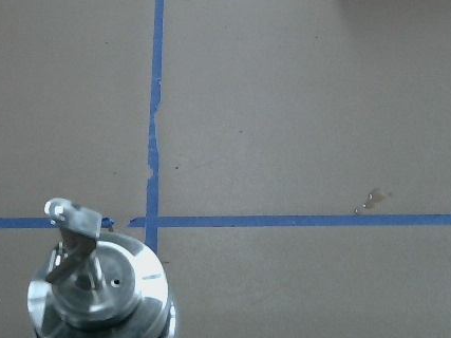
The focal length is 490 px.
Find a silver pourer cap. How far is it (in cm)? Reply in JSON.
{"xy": [98, 301], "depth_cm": 16.6}
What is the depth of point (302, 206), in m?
0.401
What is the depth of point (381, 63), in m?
0.507
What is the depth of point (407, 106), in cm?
46.8
